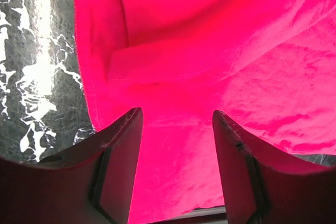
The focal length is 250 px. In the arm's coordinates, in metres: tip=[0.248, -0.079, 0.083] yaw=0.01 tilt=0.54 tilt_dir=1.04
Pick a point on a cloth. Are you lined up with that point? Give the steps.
Cloth: pixel (230, 42)
Going straight down, the gripper lands at: (158, 82)
Error right in the picture ≈ 0.055 m
Error up in the picture ≈ 0.030 m
Picture right, in the arm's axes = (cos(yaw), sin(yaw)) = (cos(0.01), sin(0.01)) = (1.000, 0.010)
Picture up, in the arm's axes = (-sin(yaw), cos(yaw)) = (-0.010, 1.000)
Move = error right × picture right + error up × picture up = 0.055 × (1.000, 0.010) + 0.030 × (-0.010, 1.000) = (0.055, 0.031) m
Goal = tip + move = (0.248, -0.079) + (0.055, 0.031) = (0.303, -0.048) m
Distance to move = √(0.055² + 0.031²) = 0.063 m
Lined up (within 0.02 m)? 0.063 ≥ 0.02, so no
